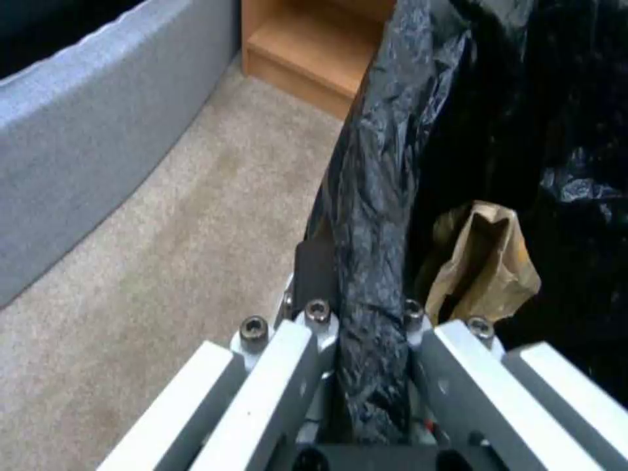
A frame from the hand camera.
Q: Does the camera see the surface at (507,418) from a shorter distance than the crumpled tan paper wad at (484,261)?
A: yes
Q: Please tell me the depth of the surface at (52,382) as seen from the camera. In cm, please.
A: 38.6 cm
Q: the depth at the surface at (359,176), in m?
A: 0.108 m
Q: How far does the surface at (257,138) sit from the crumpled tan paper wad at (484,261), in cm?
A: 53.2 cm
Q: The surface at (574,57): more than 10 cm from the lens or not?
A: yes
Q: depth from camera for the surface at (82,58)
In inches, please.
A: 16.0 in
